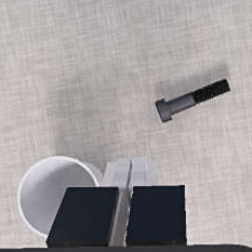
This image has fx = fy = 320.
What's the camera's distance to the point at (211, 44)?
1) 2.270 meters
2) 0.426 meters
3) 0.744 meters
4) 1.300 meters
2
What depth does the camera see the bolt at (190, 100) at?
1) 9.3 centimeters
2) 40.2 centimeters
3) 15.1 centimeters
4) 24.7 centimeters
2
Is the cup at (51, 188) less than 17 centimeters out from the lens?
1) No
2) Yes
1
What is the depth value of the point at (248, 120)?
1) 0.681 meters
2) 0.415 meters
2
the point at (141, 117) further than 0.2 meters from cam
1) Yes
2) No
1
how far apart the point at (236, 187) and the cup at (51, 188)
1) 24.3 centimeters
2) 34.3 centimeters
1
